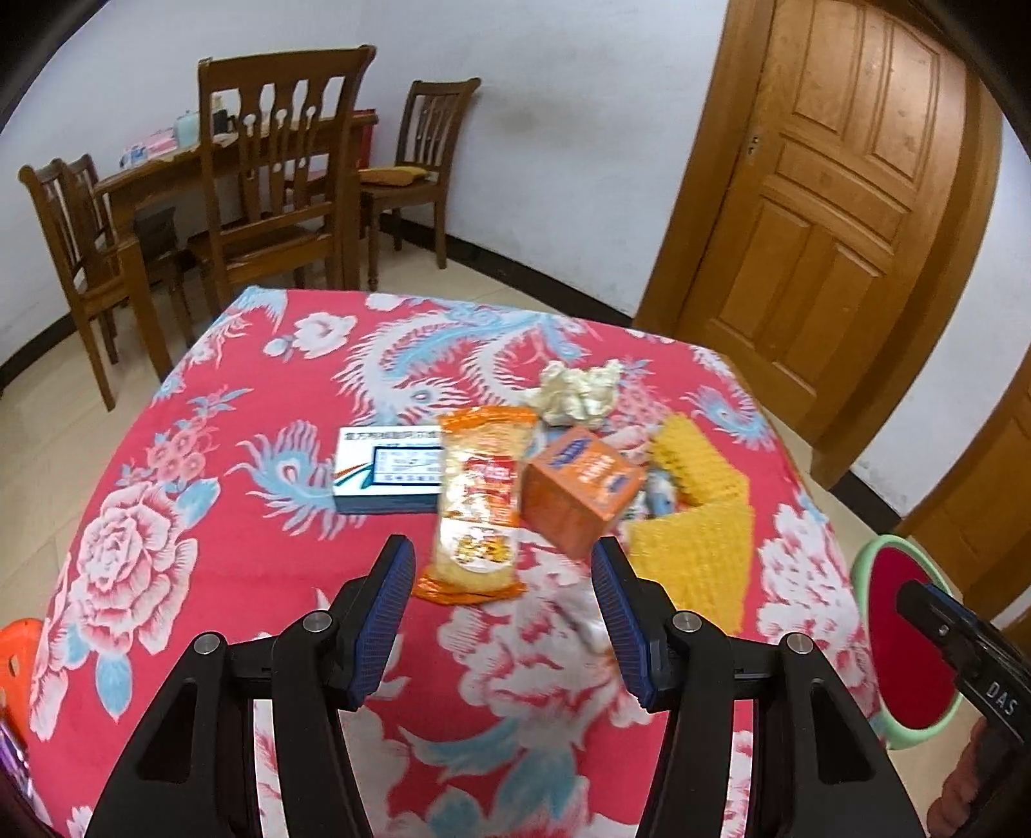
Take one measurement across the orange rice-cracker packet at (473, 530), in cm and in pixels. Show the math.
True span ~ 10.0 cm
Opposite edges: (468, 603), (482, 407)
Span in pixels = sqrt((482 - 468)**2 + (603 - 407)**2) = 196 px
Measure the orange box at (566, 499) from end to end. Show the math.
True span ~ 5.9 cm
Opposite edges: (541, 534), (606, 445)
Span in pixels = sqrt((606 - 541)**2 + (534 - 445)**2) = 110 px
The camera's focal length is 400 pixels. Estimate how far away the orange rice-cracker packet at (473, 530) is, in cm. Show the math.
Depth = focal length * true span / span in pixels = 400 * 10.0 / 196 = 20.4 cm
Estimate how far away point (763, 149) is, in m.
0.907
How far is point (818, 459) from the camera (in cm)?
116.1
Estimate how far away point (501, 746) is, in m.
0.135
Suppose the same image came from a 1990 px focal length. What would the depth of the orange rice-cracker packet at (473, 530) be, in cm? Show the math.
Depth = focal length * true span / span in pixels = 1990 * 10.0 / 196 = 101.5 cm
